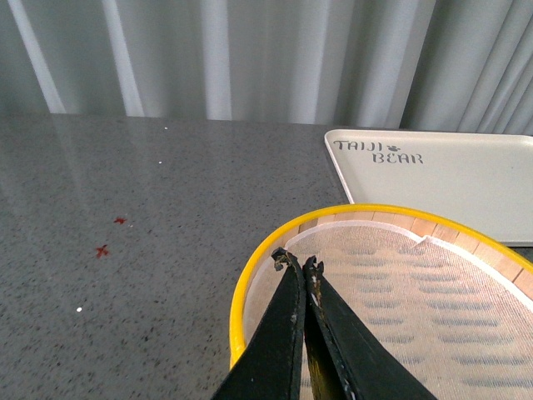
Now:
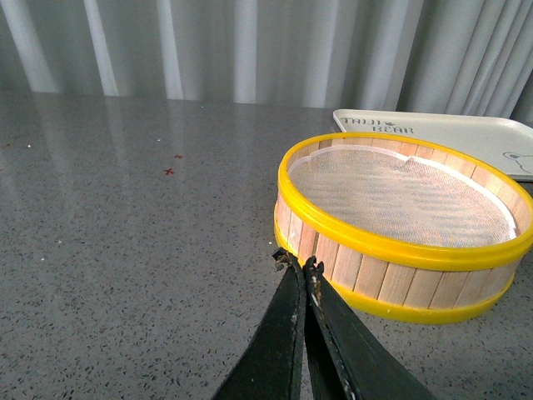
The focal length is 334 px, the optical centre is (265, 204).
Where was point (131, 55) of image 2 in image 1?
[77, 65]
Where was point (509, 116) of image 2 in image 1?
[532, 133]
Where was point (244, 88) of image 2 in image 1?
[217, 103]
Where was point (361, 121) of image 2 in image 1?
[359, 145]
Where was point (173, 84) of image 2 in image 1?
[131, 99]
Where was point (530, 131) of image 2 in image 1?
out of view
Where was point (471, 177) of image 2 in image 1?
[514, 281]
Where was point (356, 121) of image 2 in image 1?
[353, 145]
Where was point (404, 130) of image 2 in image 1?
[411, 159]
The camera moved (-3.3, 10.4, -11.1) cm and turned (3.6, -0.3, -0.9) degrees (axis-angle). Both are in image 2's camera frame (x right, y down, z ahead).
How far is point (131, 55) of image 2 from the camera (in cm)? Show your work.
Same point in image 1: (77, 65)
Lens distortion: small
Corrected for the turn = (77, 65) rotated by (-3.6, 0.3, 0.9) degrees = (86, 87)
Shift in x = 86 - 131 = -45 px
Pixels from centre = 86 - 265 = -179 px
Depth = (focal length * move right - pixels from centre * move ahead) / shift = (334 * (-3.3) - (-179) * (-11.1)) / (-45) = (-1102.2 - 1986.9) / (-45) = -3089.1 / (-45) = 68.6 cm
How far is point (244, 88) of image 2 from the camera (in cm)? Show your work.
Same point in image 1: (217, 103)
Lens distortion: small
Corrected for the turn = (217, 103) rotated by (-3.6, 0.3, 0.9) degrees = (221, 125)
Shift in y = 125 - 88 = 37 px
Pixels from centre = 125 - 204 = -79 px
Depth = (focal length * move down - pixels from centre * move ahead) / shift = (334 * 10.4 - (-79) * (-11.1)) / 37 = (3473.6 - 876.9) / 37 = 2596.7 / 37 = 70.2 cm
